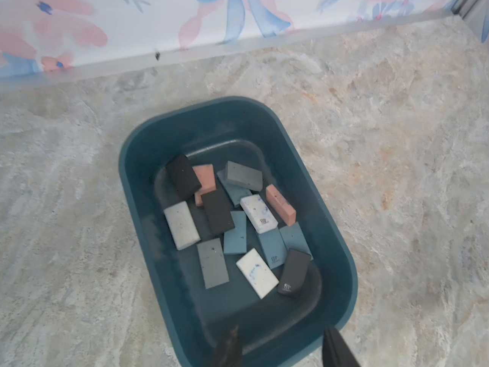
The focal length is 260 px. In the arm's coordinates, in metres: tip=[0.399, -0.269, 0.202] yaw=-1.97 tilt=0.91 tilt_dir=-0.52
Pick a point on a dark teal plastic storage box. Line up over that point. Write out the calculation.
Dark teal plastic storage box: at (139, 158)
Going straight down, the gripper lands at: (254, 323)
Offset right in the picture ~ -0.125 m
Offset up in the picture ~ 0.142 m
Picture right, in the arm's axes = (cos(yaw), sin(yaw)) = (cos(-1.97), sin(-1.97)) = (-0.389, -0.921)
Picture up, in the arm's axes = (-sin(yaw), cos(yaw)) = (0.921, -0.389)
Move = offset right * picture right + offset up * picture up = -0.125 * (-0.389, -0.921) + 0.142 * (0.921, -0.389) = (0.179, 0.060) m
New position = tip + move = (0.399, -0.269) + (0.179, 0.060) = (0.578, -0.209) m
Length of the move = sqrt(0.179**2 + 0.060**2) = 0.189 m
Lined up before moving (within 0.02 m)? 0.189 >= 0.02, so no
